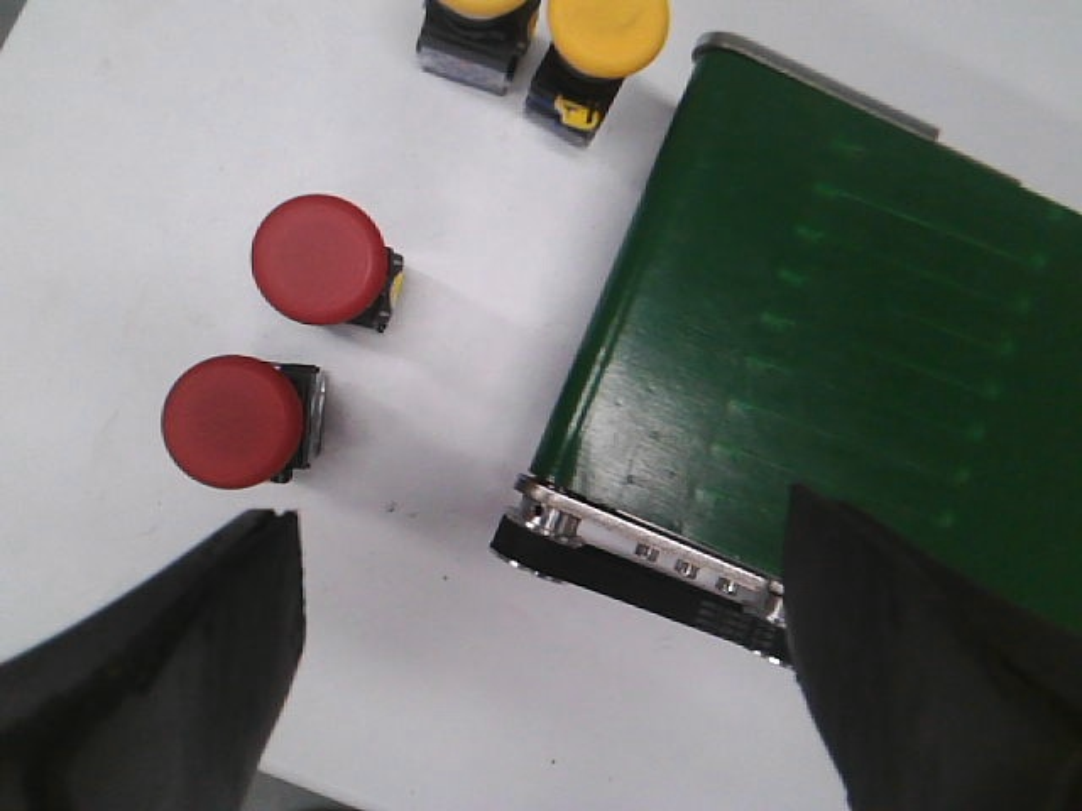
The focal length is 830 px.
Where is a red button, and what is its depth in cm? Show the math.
Location: (230, 413)
Edges: (163, 421), (303, 421)
Apparent size = 303 - 163 = 140 px
Actual size ≈ 3.8 cm
Distance = focal length · actual size / apparent size = 830 · 3.8 / 140 = 22.5 cm
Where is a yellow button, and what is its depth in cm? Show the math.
Location: (606, 38)
Edges: (553, 39), (665, 39)
Apparent size = 665 - 553 = 112 px
Actual size ≈ 3.4 cm
Distance = focal length · actual size / apparent size = 830 · 3.4 / 112 = 25.2 cm
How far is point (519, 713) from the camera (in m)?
0.319
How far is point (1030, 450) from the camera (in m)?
0.269
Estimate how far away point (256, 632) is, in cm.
9.9
